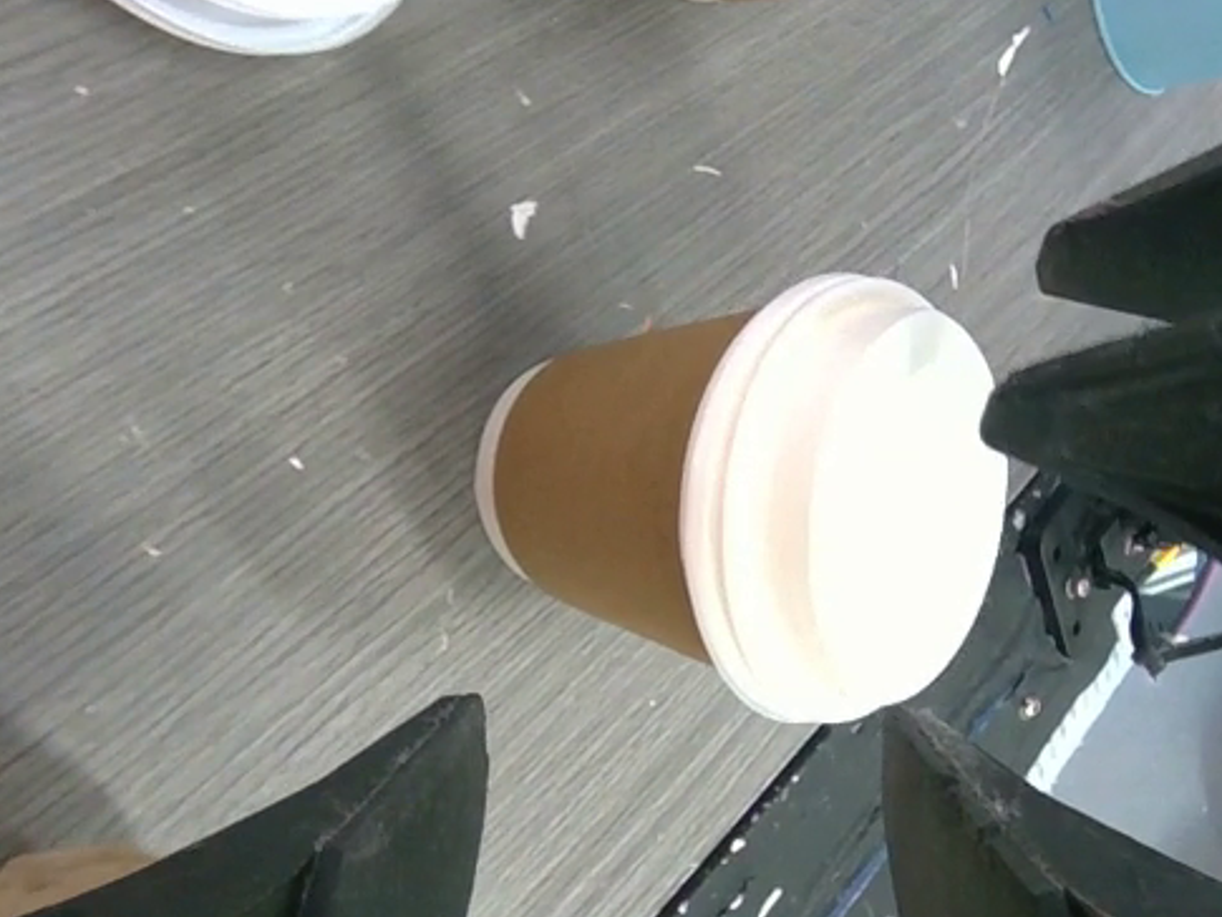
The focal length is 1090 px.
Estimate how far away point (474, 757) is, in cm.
14.2
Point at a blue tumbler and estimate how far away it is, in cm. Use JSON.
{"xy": [1190, 28], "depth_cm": 42.3}
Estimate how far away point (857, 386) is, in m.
0.186
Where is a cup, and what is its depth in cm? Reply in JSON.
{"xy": [747, 482], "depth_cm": 18.7}
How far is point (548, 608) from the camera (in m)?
0.286
